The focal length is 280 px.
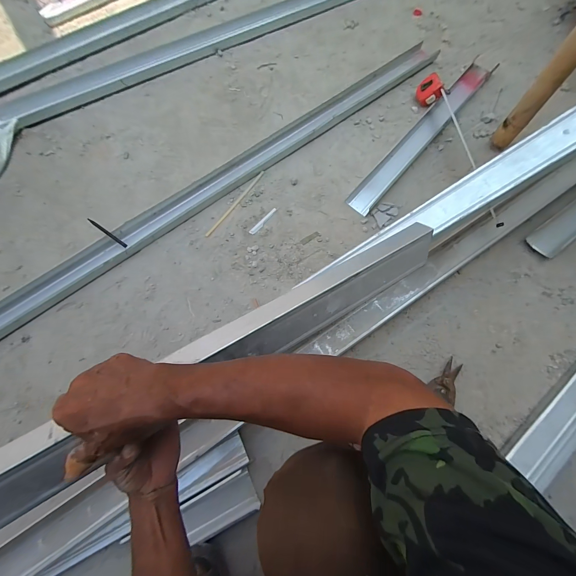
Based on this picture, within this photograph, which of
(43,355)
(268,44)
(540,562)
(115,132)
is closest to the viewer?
(540,562)

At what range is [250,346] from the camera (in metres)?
0.358

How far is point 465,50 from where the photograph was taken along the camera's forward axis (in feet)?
3.402

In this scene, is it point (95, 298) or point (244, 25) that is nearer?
point (95, 298)

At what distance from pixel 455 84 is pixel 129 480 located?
1337mm

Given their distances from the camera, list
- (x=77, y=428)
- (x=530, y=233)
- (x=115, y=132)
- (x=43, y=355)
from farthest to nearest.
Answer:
1. (x=115, y=132)
2. (x=530, y=233)
3. (x=43, y=355)
4. (x=77, y=428)

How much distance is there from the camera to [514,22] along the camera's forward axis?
107.0cm

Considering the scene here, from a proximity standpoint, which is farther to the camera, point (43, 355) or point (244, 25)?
point (244, 25)

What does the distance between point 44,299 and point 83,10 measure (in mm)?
1261

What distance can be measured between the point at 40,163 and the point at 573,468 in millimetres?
1565

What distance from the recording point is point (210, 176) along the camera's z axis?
2.696ft

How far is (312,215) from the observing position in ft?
2.590

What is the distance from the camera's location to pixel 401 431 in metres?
0.192

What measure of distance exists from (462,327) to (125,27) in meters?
1.640

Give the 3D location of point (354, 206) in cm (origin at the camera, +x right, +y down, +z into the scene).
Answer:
(19.1, -23.5, 80.1)

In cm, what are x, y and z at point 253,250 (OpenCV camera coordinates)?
(-9.2, -10.2, 74.8)

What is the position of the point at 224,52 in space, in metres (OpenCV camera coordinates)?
(-0.233, -0.874, 1.029)

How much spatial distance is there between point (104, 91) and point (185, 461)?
3.949ft

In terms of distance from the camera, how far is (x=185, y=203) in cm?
79.8

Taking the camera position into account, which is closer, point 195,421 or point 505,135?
point 195,421

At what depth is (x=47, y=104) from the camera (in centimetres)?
94.7

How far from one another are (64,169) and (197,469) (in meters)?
0.920

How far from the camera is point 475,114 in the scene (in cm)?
91.9
